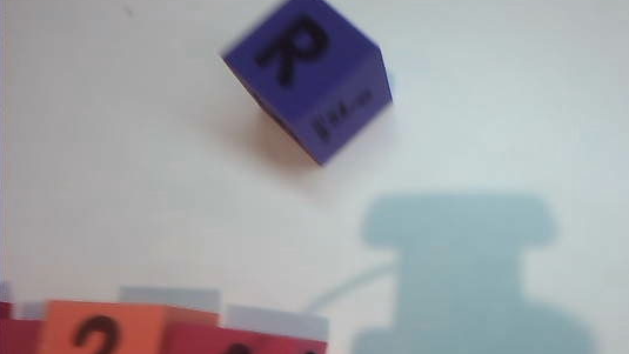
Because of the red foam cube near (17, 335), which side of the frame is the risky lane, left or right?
left
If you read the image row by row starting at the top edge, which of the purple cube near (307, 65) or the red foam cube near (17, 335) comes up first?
the purple cube
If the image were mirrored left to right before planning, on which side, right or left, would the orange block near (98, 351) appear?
right
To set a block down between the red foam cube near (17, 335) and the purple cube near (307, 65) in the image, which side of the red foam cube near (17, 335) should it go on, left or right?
right
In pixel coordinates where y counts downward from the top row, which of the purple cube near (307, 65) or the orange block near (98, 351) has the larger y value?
the orange block
